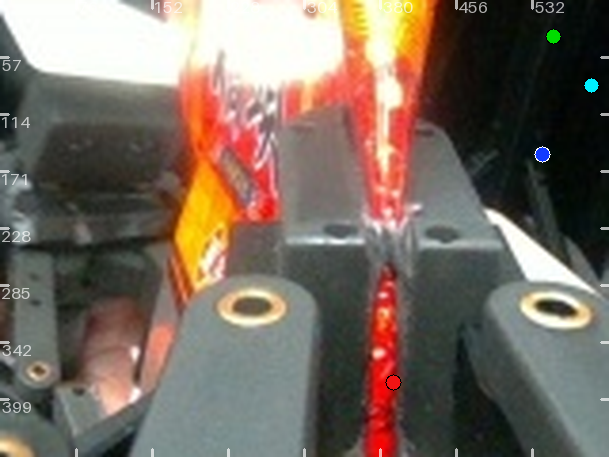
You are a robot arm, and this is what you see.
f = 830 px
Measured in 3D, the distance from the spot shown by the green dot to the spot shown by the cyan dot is 0.18 metres.
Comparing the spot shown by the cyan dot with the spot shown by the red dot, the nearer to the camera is the spot shown by the red dot.
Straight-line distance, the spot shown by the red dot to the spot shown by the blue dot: 1.79 metres.
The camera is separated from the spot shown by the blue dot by 1.80 metres.
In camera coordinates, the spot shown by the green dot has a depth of 1.60 metres.
